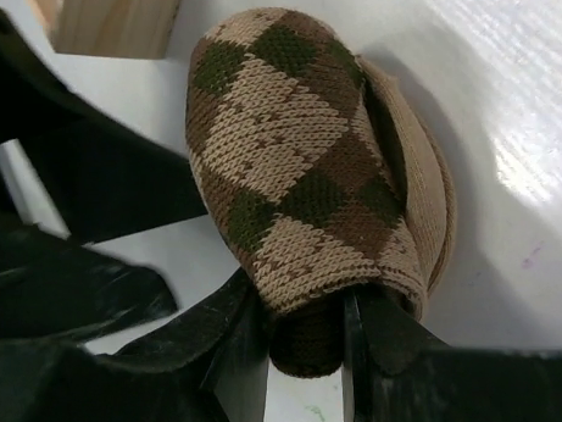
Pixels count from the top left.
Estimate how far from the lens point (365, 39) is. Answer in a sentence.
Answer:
Its depth is about 0.143 m.
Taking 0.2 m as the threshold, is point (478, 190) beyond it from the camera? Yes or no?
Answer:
no
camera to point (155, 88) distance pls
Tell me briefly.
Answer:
About 0.245 m from the camera.
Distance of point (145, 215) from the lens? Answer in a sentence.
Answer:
It's 0.202 m away.
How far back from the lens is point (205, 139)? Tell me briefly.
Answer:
Roughly 0.111 m from the viewpoint.
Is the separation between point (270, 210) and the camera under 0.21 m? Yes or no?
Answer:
yes
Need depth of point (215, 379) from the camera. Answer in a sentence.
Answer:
That's 0.073 m.
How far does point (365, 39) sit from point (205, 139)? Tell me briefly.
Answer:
0.065 m or so.
